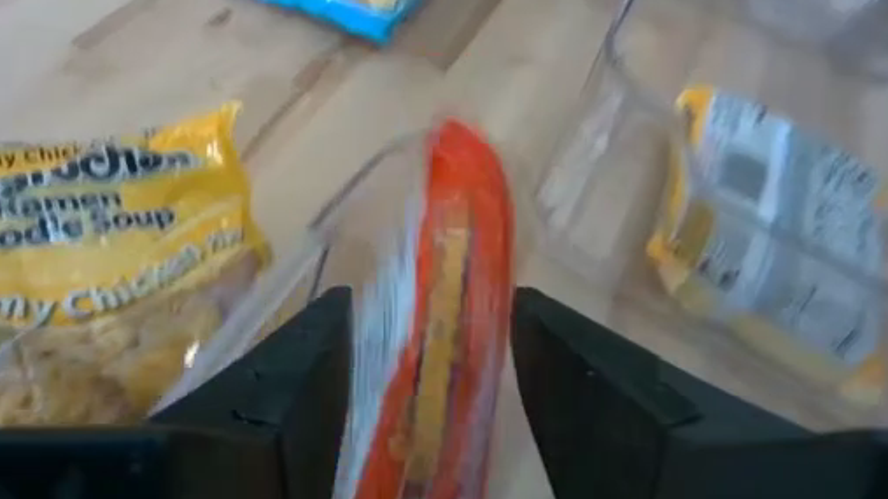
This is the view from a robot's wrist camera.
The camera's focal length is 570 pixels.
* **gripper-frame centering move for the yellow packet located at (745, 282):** right by 15.1 cm; down by 6.0 cm
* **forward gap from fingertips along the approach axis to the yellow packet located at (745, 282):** 12.9 cm
